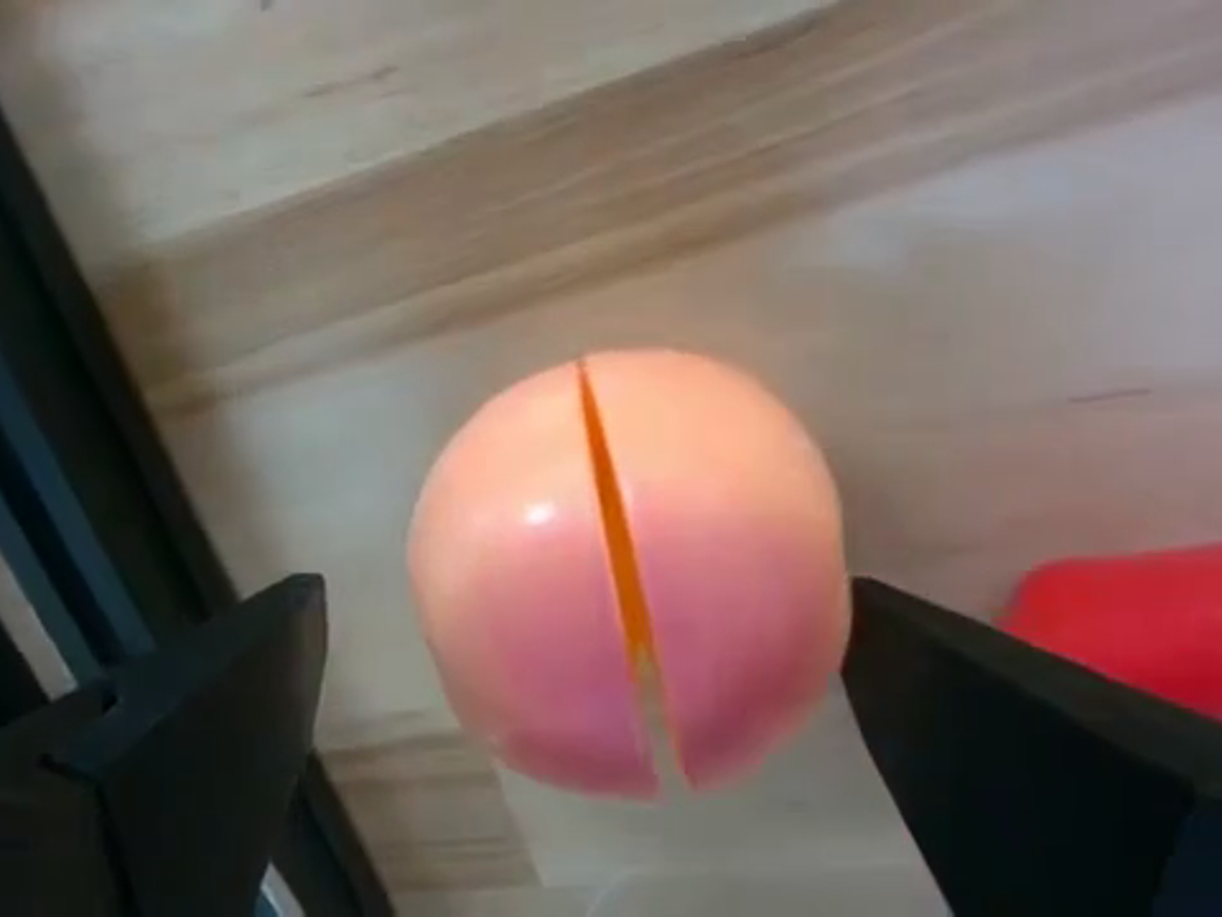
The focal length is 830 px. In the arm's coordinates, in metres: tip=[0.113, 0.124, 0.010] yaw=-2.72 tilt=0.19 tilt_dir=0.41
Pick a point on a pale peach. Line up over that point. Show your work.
Pale peach: at (627, 566)
Spot straight below the gripper: (584, 613)
Offset right in the image ≈ 0.006 m
Offset up in the image ≈ 0.016 m
Image right, in the arm's axes = (cos(yaw), sin(yaw)) = (cos(-2.72), sin(-2.72)) = (-0.912, -0.409)
Image up, in the arm's axes = (-sin(yaw), cos(yaw)) = (0.409, -0.912)
Move = offset right * image right + offset up * image up = 0.006 * (-0.912, -0.409) + 0.016 * (0.409, -0.912) = (0.001, -0.017) m
New position = tip + move = (0.113, 0.124) + (0.001, -0.017) = (0.114, 0.107) m
Distance to move = sqrt(0.001^2 + (-0.017)^2) = 0.017 m
Already lined up (within 0.02 m)? 0.017 < 0.02, so yes
